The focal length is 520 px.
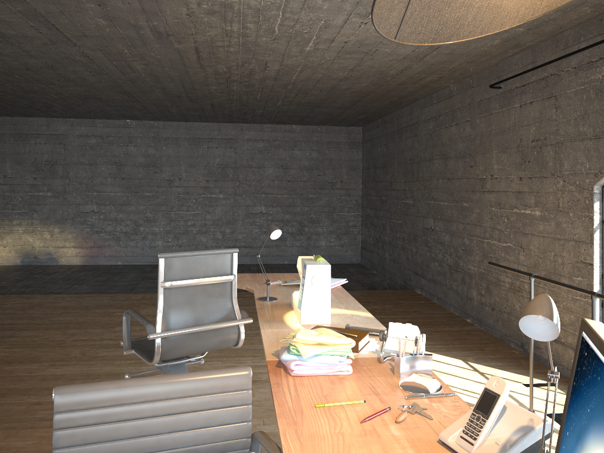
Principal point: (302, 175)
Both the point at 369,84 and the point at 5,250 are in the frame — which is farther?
the point at 5,250

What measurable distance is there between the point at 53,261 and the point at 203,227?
8.70 feet

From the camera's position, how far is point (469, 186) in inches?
211

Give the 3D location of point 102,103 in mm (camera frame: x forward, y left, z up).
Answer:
(7502, 2877, 1043)

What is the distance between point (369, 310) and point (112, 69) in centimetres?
373

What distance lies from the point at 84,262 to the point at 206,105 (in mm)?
3959

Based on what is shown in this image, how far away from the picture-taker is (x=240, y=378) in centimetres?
137

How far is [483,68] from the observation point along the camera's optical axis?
501 centimetres

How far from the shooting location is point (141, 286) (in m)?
7.34

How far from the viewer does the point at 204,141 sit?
9563 mm

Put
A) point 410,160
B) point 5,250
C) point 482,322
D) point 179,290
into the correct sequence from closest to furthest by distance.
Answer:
1. point 179,290
2. point 482,322
3. point 410,160
4. point 5,250

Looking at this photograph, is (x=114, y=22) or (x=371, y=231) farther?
(x=371, y=231)

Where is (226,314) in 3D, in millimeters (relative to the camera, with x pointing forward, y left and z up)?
(2748, 397, -732)

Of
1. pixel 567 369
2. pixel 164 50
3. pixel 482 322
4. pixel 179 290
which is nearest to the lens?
pixel 179 290

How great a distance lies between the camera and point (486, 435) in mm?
1169

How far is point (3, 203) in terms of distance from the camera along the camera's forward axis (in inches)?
358

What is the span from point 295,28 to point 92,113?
5.83m

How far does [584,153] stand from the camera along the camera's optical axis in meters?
3.59

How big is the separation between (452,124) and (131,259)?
20.6 ft

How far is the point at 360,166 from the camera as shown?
993cm

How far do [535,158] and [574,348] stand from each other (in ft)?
4.74

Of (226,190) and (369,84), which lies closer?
(369,84)

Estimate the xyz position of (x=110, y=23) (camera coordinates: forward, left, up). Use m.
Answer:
(3.78, 1.39, 1.11)
